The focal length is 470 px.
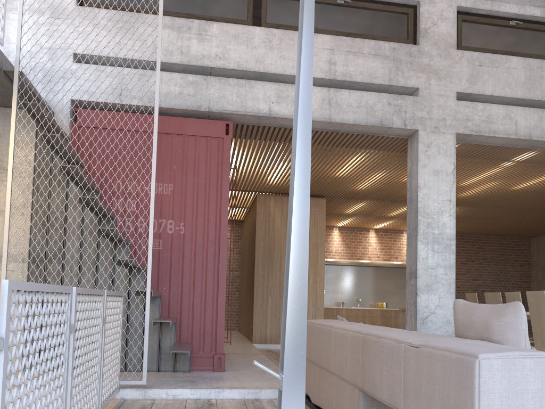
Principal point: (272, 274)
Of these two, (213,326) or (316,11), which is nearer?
(213,326)

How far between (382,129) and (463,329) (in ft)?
14.3

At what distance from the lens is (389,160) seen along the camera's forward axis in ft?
24.6

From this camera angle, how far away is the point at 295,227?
1847 mm

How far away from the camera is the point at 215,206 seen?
18.9 feet

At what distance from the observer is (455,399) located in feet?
5.99

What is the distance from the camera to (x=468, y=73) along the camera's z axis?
624 centimetres

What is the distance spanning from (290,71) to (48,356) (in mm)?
4808

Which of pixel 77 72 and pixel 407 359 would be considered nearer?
pixel 407 359

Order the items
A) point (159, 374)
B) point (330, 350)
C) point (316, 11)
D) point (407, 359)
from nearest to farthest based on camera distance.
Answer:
point (407, 359) → point (330, 350) → point (159, 374) → point (316, 11)

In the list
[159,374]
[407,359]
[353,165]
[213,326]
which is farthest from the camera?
[353,165]

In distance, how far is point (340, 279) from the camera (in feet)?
44.5

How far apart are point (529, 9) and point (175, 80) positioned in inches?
195

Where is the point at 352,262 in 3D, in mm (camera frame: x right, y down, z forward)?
(2286, -361, 13411)

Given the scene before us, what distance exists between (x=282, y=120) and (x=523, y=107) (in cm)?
332

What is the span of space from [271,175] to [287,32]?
9.52ft

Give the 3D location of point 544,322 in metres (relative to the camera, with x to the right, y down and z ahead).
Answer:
(3.29, 0.57, 5.64)

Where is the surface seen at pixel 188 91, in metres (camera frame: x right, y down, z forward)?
(-1.02, -2.22, 5.67)

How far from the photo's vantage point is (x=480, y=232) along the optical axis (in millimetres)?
14290

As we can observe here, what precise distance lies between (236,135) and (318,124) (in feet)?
3.90

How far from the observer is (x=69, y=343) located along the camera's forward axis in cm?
265

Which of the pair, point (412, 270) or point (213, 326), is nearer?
point (213, 326)

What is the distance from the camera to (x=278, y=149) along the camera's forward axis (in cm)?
704
